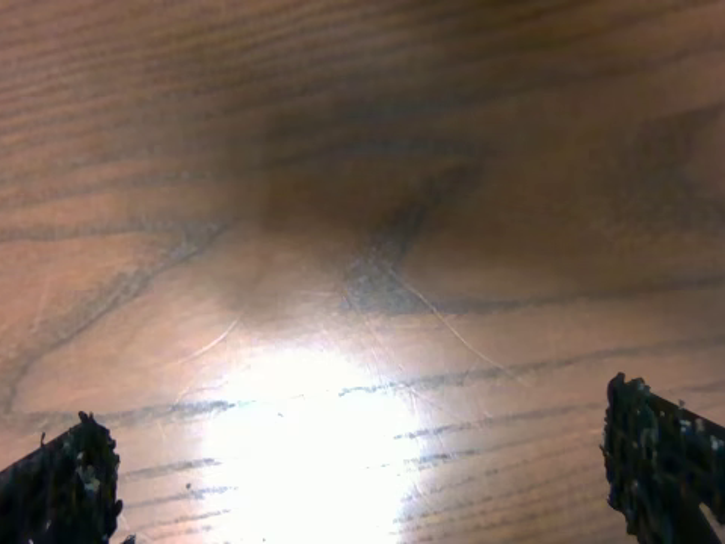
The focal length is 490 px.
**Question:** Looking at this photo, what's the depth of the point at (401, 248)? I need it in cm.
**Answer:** 16.2

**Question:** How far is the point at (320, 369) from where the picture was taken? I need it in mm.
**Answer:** 166

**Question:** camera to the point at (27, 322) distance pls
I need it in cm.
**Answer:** 16.3

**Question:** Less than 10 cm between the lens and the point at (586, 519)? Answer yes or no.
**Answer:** No.

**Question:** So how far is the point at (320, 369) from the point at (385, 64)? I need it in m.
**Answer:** 0.102

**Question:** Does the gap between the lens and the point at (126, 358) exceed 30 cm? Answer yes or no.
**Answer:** No.

